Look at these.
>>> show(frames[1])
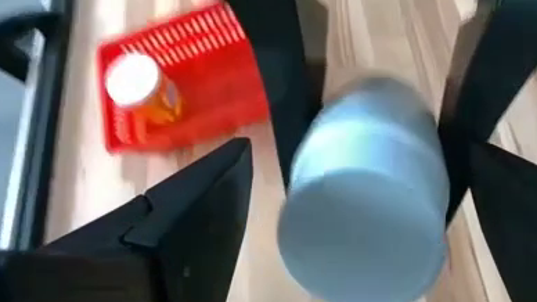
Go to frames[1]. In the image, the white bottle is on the right.
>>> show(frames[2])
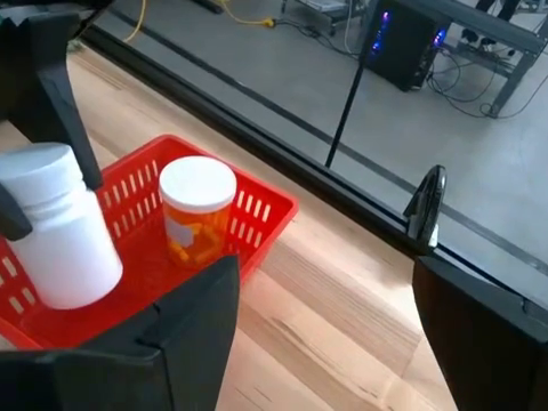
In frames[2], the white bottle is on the left.
